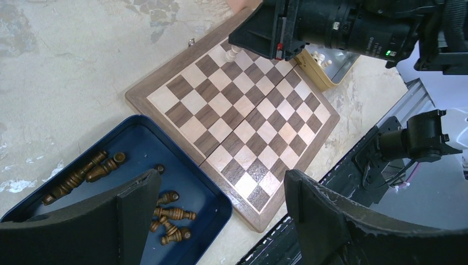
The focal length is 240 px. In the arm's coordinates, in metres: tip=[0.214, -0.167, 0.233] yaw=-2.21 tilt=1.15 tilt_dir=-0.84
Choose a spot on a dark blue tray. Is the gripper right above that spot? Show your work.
Dark blue tray: at (137, 138)
Going straight down, the gripper lands at: (171, 189)
Gap right in the image ≈ -0.052 m
Gap up in the image ≈ 0.071 m
Image right, in the arm's axes = (cos(yaw), sin(yaw)) = (cos(-2.21), sin(-2.21)) = (-0.597, -0.803)
Image up, in the arm's axes = (-sin(yaw), cos(yaw)) = (0.803, -0.597)
Move = gap right × image right + gap up × image up = -0.052 × (-0.597, -0.803) + 0.071 × (0.803, -0.597) = (0.088, -0.001) m
Goal = tip + move = (0.214, -0.167) + (0.088, -0.001) = (0.302, -0.168) m
Length of the move = √(0.088² + (-0.001)²) = 0.088 m
Lined up (within 0.02 m)? 0.088 ≥ 0.02, so no
